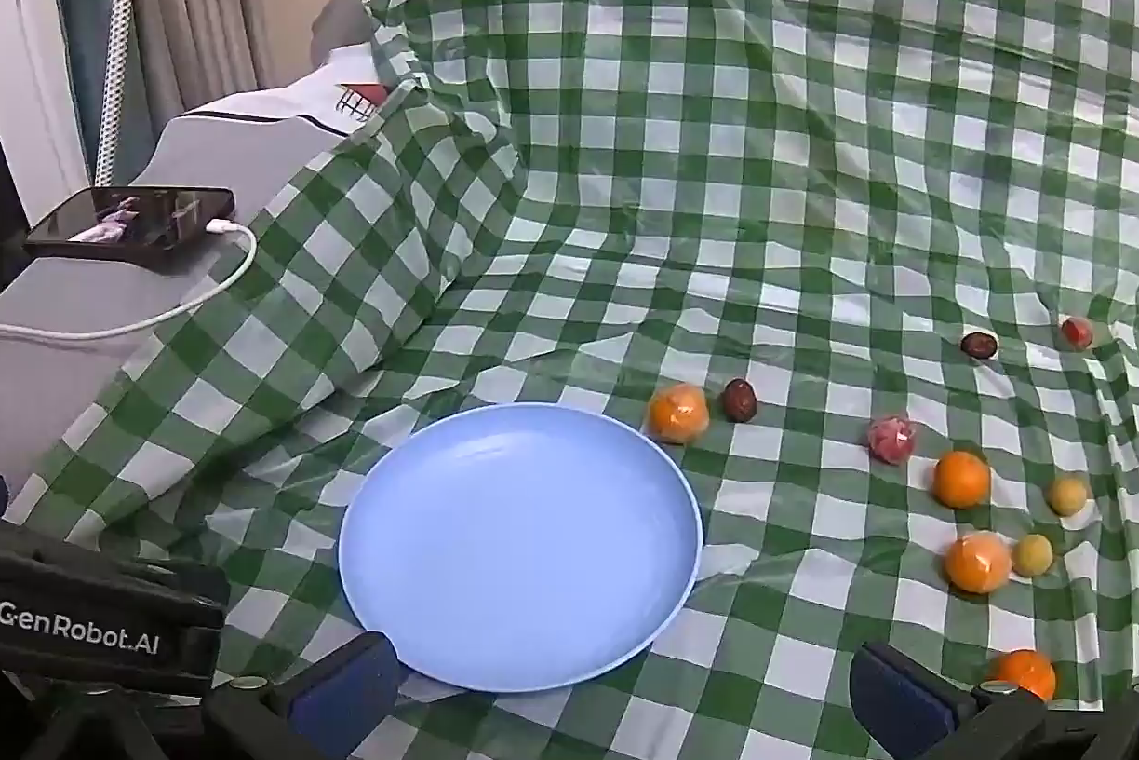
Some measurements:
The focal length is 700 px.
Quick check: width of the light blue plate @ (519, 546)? The light blue plate @ (519, 546) measures 7.9 in across.
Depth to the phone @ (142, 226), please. The estimated depth of the phone @ (142, 226) from the camera is 13.5 in.
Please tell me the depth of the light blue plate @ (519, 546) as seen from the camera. From the lens, the light blue plate @ (519, 546) is about 15.4 in away.
